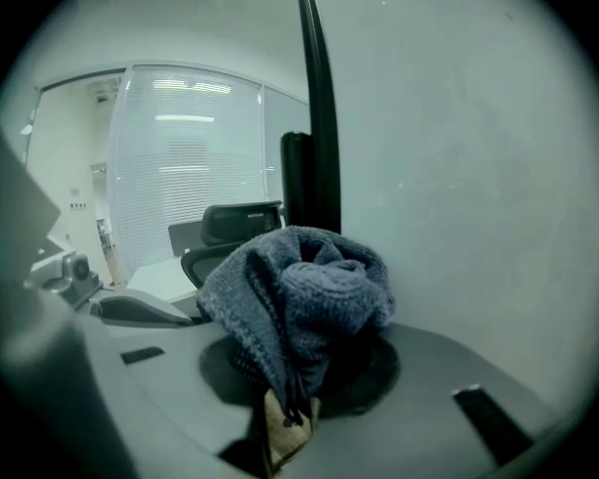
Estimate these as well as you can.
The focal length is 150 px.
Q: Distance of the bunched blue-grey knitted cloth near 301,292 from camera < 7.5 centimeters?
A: Yes
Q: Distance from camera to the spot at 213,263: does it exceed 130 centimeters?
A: No
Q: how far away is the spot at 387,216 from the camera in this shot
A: About 7.6 centimeters
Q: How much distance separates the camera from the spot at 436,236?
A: About 6.2 centimeters
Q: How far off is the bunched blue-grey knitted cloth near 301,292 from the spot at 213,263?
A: About 57.4 centimeters
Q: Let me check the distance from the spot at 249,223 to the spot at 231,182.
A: About 97.2 centimeters
